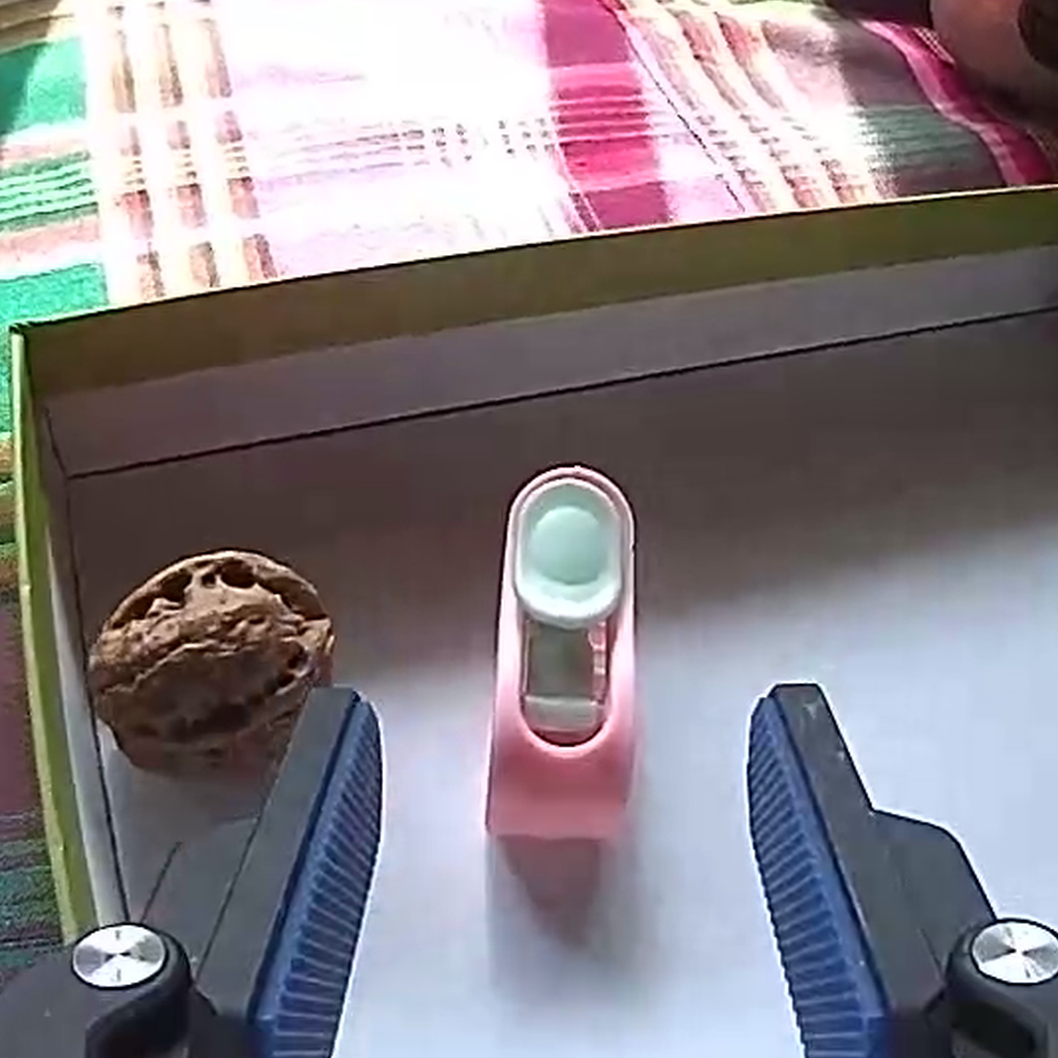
**Question:** A sideways reach starts at the pink clip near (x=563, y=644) and ends at the walnut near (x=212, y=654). Which image direction is that, right or left?
**Answer:** left

**Question:** If the pink clip and the walnut were swept leftward together in the camera's view, which of the pink clip or the walnut would be at the back, liable to be bumped from behind?
**Answer:** the pink clip

